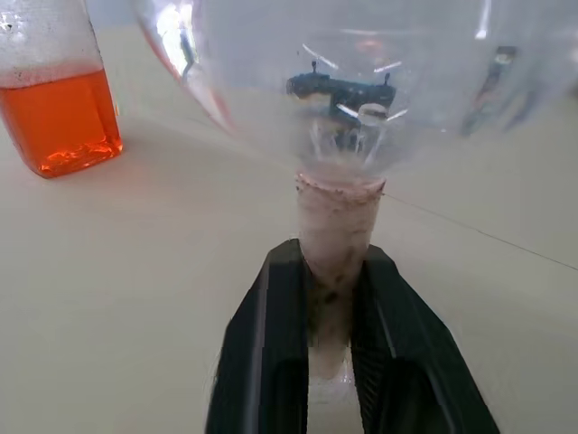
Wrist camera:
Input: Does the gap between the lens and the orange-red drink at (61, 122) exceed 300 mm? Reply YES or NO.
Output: NO
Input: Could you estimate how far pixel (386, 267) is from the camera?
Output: It's roughly 74 mm from the lens.
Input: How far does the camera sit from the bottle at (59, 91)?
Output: The camera is 195 mm from the bottle at (59, 91).
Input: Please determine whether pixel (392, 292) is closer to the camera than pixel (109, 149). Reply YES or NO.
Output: YES
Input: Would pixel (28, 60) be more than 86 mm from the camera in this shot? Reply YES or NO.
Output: YES
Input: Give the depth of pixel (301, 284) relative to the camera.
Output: Looks like 69 mm.
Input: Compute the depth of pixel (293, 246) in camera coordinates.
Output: I'd say 79 mm.
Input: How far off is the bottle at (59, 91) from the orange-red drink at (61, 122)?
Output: ~17 mm
